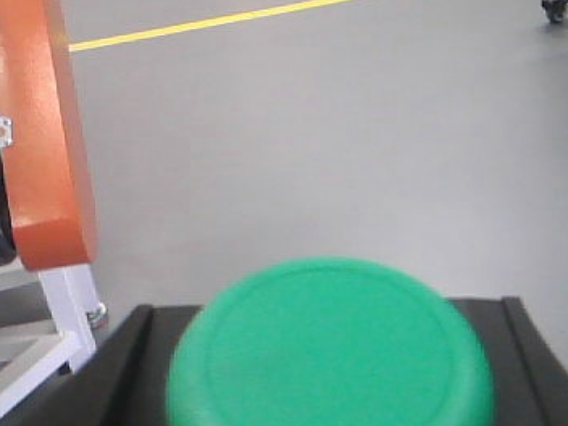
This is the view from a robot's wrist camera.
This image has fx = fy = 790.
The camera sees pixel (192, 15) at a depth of 276.3 centimetres.
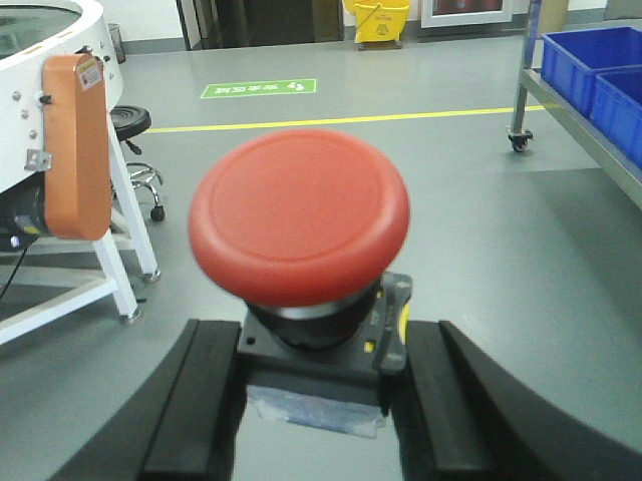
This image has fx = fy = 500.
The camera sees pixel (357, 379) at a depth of 10.7 centimetres.
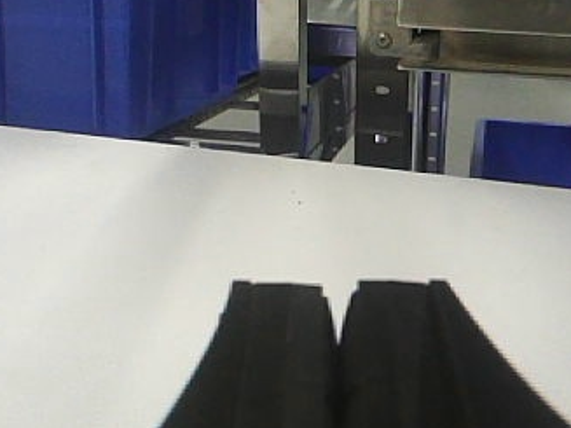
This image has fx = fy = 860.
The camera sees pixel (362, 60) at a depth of 77.0 centimetres.
